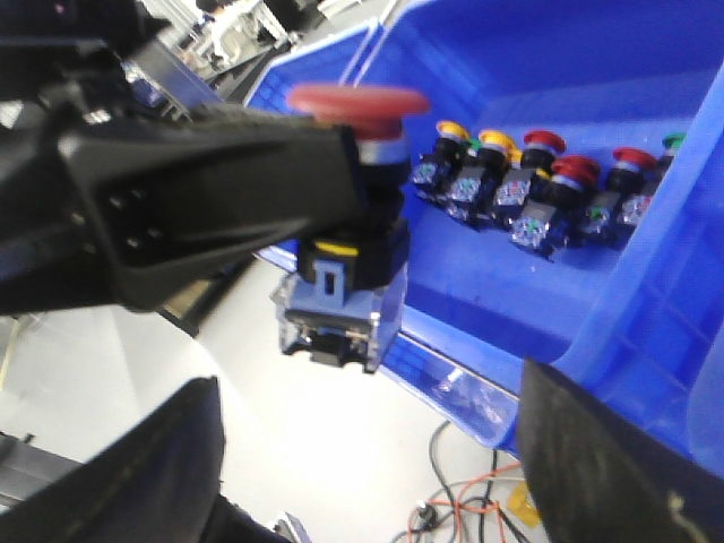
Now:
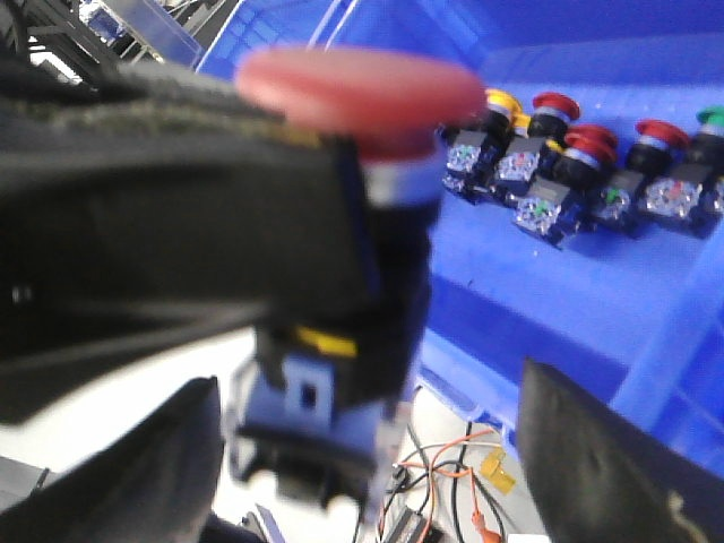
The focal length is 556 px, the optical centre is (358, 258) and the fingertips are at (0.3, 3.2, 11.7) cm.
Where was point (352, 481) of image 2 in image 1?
[358, 342]
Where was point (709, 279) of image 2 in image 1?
[638, 250]
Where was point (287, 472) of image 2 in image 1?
[316, 349]
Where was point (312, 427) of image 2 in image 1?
[332, 304]
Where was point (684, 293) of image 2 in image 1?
[621, 262]
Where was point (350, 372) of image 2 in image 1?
[354, 266]
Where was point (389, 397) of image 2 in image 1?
[380, 288]
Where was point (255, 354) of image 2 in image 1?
[295, 270]
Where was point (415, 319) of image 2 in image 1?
[396, 245]
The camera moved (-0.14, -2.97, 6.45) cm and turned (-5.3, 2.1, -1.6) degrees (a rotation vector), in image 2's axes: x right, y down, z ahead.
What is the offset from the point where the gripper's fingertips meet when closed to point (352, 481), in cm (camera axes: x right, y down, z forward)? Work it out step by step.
In image 1: (358, 342)
Lens distortion: small
Corrected for the turn = (358, 342) rotated by (5.3, -2.1, 1.6) degrees = (336, 290)
Shift in y = 290 - 481 = -191 px
Pixels from centre = 290 - 258 = 32 px
Depth = (focal length · move down - pixels from centre · move ahead) / shift = (556 · (-2.97) - 32 · 6.45) / (-191) = (-1651.32 - 206.4) / (-191) = -1857.72 / (-191) = 9.7 cm
Right of the camera = (x - centre x) · depth / focal length = (352 - 358) · 9.7 / 556 = -0.1 cm
Down from the camera = (y - centre y) · depth / focal length = (481 - 258) · 9.7 / 556 = 3.9 cm
Offset = (right, down, depth) - fingertips = (-0.1, 3.9, 9.7) - (0.3, 3.2, 11.7) = (-0.4, 0.7, -2.0) cm
Between the fingers? yes
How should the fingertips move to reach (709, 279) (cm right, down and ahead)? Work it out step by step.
In image 1: (638, 250)
Lens distortion: small
Corrected for the turn = (638, 250) rotated by (5.3, -2.1, 1.6) degrees = (615, 206)
Shift in x = 615 - 709 = -94 px
Pixels from centre = 615 - 358 = 257 px
Depth = (focal length · move right - pixels from centre · move ahead) / shift = (556 · (-0.14) - 257 · 6.45) / (-94) = (-77.84 - 1657.65) / (-94) = -1735.49 / (-94) = 18.5 cm
Right of the camera = (x - centre x) · depth / focal length = (709 - 358) · 18.5 / 556 = 11.7 cm
Down from the camera = (y - centre y) · depth / focal length = (279 - 258) · 18.5 / 556 = 0.7 cm
Offset = (right, down, depth) - fingertips = (11.7, 0.7, 18.5) - (0.3, 3.2, 11.7) = (11.4, -2.5, 6.8) cm
Between the fingers? no
